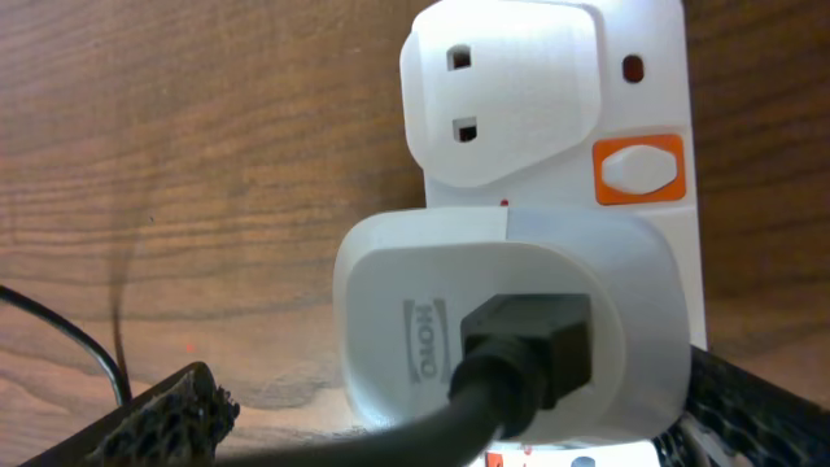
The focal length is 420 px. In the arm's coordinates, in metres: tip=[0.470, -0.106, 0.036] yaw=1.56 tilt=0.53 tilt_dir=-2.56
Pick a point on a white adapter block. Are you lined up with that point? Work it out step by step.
White adapter block: at (428, 260)
Spot straight below the gripper: (410, 386)
Offset right in the picture ~ 0.009 m
Offset up in the picture ~ 0.030 m
Picture right, in the arm's axes = (cos(yaw), sin(yaw)) = (cos(1.56), sin(1.56)) = (0.011, 1.000)
Picture up, in the arm's axes = (-sin(yaw), cos(yaw)) = (-1.000, 0.011)
Move = offset right * picture right + offset up * picture up = 0.009 * (0.011, 1.000) + 0.030 * (-1.000, 0.011) = (-0.030, 0.009) m
Target = tip + move = (0.470, -0.106) + (-0.030, 0.009) = (0.440, -0.097) m
Distance to move = sqrt((-0.030)**2 + 0.009**2) = 0.031 m
Lined up (within 0.02 m)? 0.031 >= 0.02, so no
